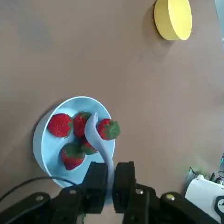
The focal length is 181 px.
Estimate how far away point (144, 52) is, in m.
0.401
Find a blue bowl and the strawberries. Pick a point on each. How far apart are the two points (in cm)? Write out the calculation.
Blue bowl: at (47, 147), depth: about 24.1 cm
Strawberries: at (109, 129), depth: about 25.7 cm
Gap across the image: about 8.4 cm
Depth gap = 25.7 - 24.1 = 1.6 cm
Straight-line distance = sqrt(gap across the image^2 + depth gap^2) = sqrt(8.4^2 + 1.6^2) = 8.6 cm
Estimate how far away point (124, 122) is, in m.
0.360
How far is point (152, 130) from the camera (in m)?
0.431
